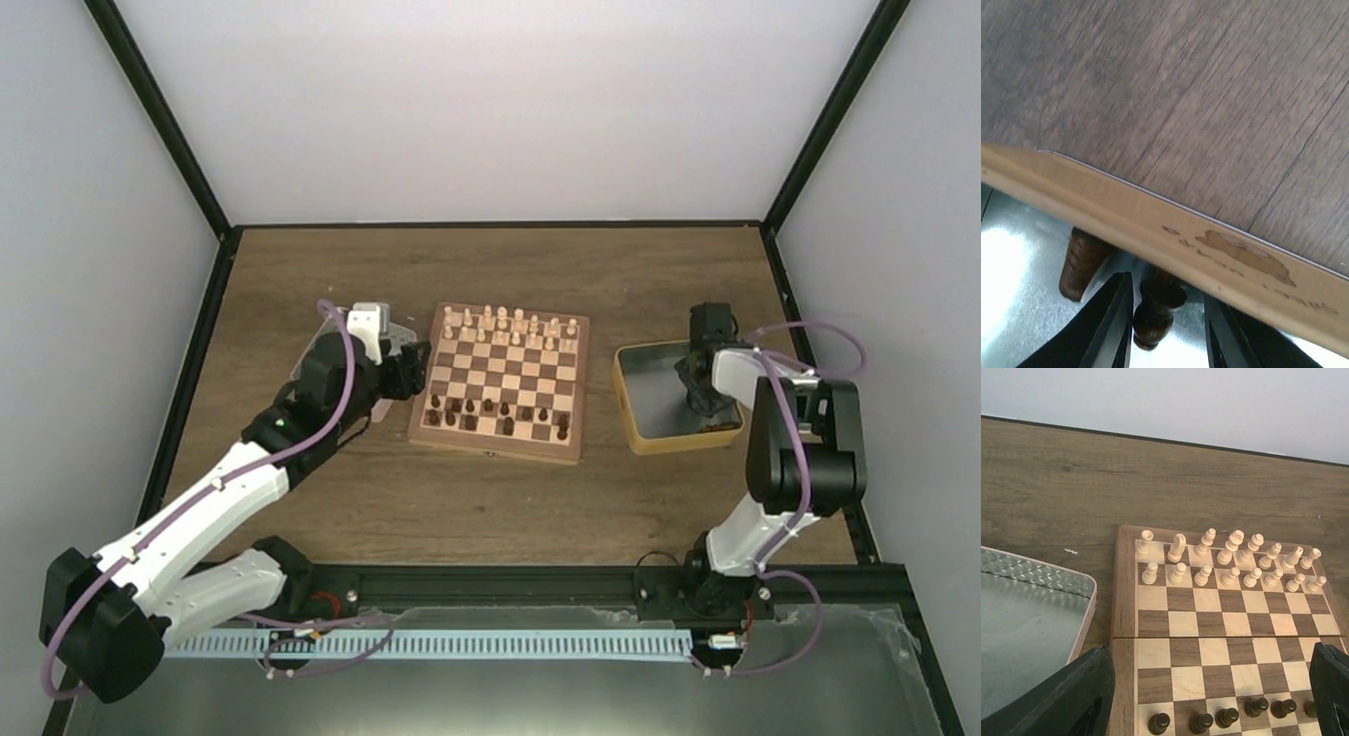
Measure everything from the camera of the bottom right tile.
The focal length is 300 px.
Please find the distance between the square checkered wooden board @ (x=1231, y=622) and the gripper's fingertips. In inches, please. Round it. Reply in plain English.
From the fingertips, the distance to the square checkered wooden board @ (x=1231, y=622) comes to 10 inches.
